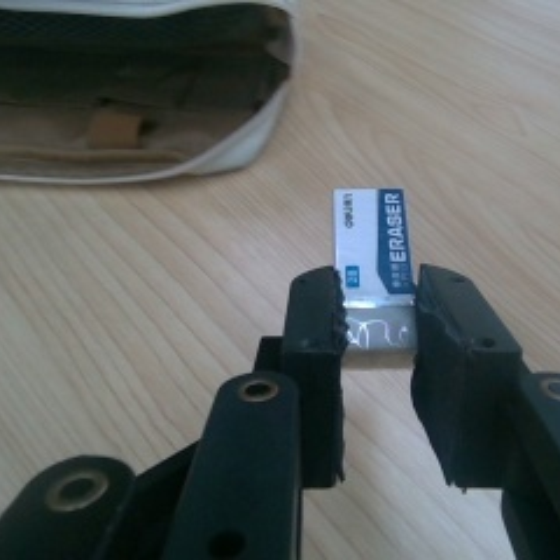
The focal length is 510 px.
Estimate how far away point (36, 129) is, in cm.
24.9
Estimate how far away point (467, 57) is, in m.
0.284
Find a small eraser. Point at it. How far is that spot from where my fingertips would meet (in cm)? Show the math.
Where the fingertips would meet: pixel (373, 309), depth ≈ 11.2 cm
Small eraser: pixel (372, 257), depth ≈ 9.8 cm
Forward = object depth − fingertip depth = 9.8 − 11.2 = -1.4 cm
Right of the fingertips ≈ -0.1 cm
Down from the fingertips ≈ -1.1 cm
Distance = √(forward² + right² + down²) = √((-1.4)² + (-0.1)² + (-1.1)²) = 1.8 cm
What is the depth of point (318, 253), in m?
0.214
